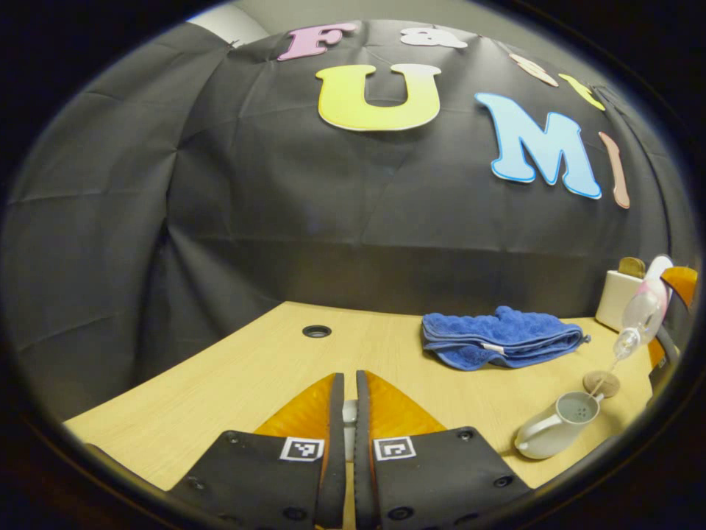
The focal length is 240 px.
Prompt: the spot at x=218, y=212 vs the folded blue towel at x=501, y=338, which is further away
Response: The spot at x=218, y=212.

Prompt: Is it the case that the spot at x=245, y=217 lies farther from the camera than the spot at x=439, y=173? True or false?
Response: True.

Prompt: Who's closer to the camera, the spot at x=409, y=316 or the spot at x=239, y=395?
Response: The spot at x=239, y=395.

